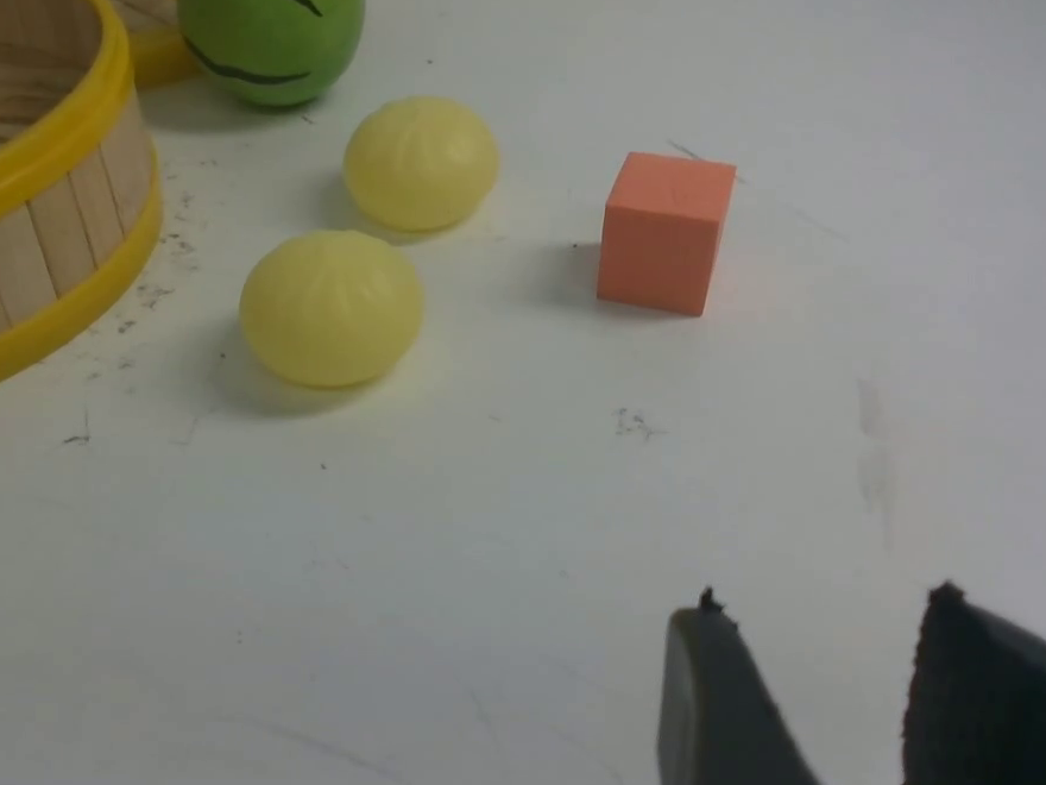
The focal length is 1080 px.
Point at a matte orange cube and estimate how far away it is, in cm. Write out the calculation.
Location: (669, 198)
Opposite edges: (648, 307), (678, 157)
Apparent size = √((678 − 648)² + (307 − 157)²) = 153 px
True size ≈ 4.8 cm
Distance = focal length × true size ÷ apparent size = 1080 × 4.8 ÷ 153 = 33.9 cm
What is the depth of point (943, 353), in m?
0.324
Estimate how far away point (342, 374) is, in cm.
30.9
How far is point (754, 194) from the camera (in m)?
0.392
